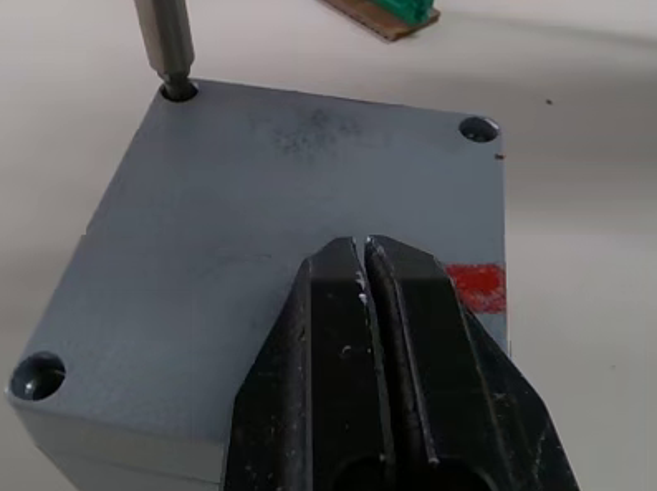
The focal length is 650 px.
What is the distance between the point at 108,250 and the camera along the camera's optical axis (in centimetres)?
10.7

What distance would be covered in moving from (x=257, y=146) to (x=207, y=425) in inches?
2.16

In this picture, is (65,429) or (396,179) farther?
(396,179)

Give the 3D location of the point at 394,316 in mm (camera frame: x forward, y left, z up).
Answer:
(76, -8, -8)

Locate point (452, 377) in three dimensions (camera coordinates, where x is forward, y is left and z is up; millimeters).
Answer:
(66, -12, -13)

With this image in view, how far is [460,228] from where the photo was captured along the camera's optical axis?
0.112 meters

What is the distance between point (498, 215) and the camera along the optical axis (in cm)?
11.4

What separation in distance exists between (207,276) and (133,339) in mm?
15

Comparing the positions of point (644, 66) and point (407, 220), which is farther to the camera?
point (644, 66)

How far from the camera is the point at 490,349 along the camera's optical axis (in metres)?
0.071

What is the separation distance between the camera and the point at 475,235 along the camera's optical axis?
112mm

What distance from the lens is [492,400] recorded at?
2.58 inches

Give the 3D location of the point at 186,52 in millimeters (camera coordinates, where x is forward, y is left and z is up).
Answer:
(121, 27, 37)

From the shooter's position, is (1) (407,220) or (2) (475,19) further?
(2) (475,19)

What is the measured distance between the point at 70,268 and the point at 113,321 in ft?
0.043

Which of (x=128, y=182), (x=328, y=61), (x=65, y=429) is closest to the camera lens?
(x=65, y=429)

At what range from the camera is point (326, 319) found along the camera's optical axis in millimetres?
73

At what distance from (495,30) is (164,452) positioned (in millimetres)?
207

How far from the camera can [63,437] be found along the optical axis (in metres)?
0.095

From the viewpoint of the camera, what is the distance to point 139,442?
92mm

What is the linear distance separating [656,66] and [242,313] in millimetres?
203

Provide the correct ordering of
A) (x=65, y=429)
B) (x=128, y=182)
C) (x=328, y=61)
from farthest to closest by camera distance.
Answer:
(x=328, y=61) → (x=128, y=182) → (x=65, y=429)
